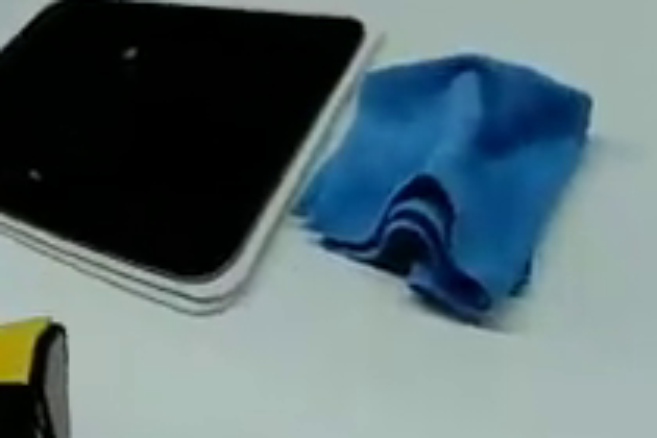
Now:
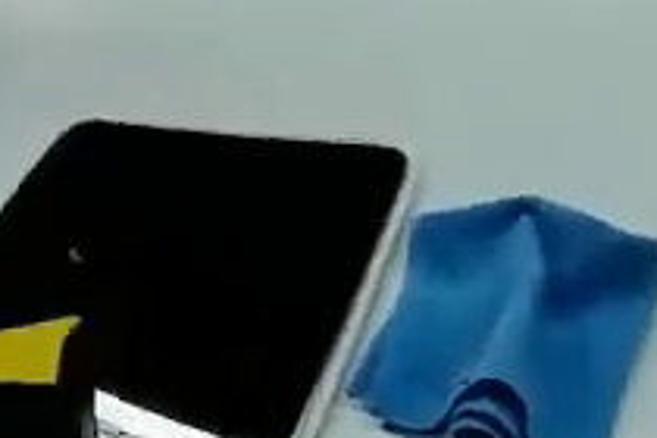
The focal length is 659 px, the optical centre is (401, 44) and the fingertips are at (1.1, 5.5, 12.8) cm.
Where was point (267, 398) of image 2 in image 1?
[214, 224]
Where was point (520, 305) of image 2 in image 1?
[456, 139]
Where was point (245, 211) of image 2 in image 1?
[210, 69]
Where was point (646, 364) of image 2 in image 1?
[571, 200]
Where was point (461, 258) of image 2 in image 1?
[406, 105]
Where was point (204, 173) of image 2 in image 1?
[175, 41]
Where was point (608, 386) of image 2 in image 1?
[533, 214]
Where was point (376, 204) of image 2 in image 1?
[333, 65]
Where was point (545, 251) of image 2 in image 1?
[484, 98]
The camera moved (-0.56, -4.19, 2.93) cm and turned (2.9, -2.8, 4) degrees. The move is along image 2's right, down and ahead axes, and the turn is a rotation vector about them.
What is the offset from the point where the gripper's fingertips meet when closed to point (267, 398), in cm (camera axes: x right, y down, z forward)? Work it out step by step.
Match in image 1: (214, 224)
Lens distortion: too large to triangulate
Depth by eye ≈ 20.0 cm
Right of the camera ≈ -4.6 cm
Down from the camera ≈ 12.2 cm
Offset = (right, down, depth) − fingertips = (-4.6, 12.2, 20.0) − (1.1, 5.5, 12.8) = (-5.7, 6.7, 7.2) cm
Between the fingers? no
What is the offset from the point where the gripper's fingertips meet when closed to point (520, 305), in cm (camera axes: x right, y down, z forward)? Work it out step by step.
Match in image 1: (456, 139)
Lens distortion: too large to triangulate
Depth by eye ≈ 19.7 cm
Right of the camera ≈ 3.8 cm
Down from the camera ≈ 8.4 cm
Offset = (right, down, depth) − fingertips = (3.8, 8.4, 19.7) − (1.1, 5.5, 12.8) = (2.7, 2.9, 6.9) cm
Between the fingers? no
